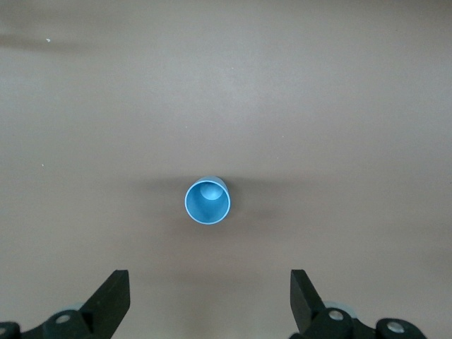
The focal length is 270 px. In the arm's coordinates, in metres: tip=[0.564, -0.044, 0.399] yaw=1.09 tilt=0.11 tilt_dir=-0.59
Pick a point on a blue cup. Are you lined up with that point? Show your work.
Blue cup: pixel (207, 199)
Going straight down, the gripper lands at: (225, 163)
Offset right in the image ≈ -0.037 m
Offset up in the image ≈ -0.074 m
Image right, in the arm's axes = (cos(yaw), sin(yaw)) = (cos(1.09), sin(1.09)) = (0.462, 0.887)
Image up, in the arm's axes = (-sin(yaw), cos(yaw)) = (-0.887, 0.462)
Move = offset right * image right + offset up * image up = -0.037 * (0.462, 0.887) + (-0.074) * (-0.887, 0.462) = (0.049, -0.067) m
Target = tip + move = (0.564, -0.044) + (0.049, -0.067) = (0.613, -0.111) m
Distance to move = sqrt(0.049^2 + (-0.067)^2) = 0.083 m
Lined up (within 0.02 m)? 0.083 >= 0.02, so no
